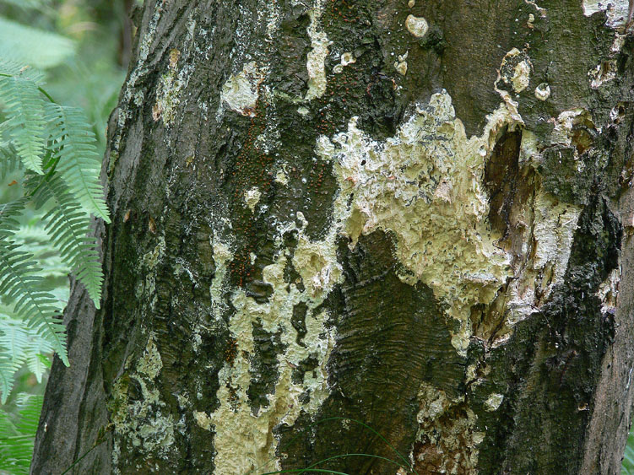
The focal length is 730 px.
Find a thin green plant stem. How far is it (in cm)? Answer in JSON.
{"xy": [376, 433], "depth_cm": 56.9}
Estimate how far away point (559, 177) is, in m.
0.543
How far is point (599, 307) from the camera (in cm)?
55.7
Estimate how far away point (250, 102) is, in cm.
54.8
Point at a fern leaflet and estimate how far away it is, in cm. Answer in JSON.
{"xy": [69, 233], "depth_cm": 56.1}
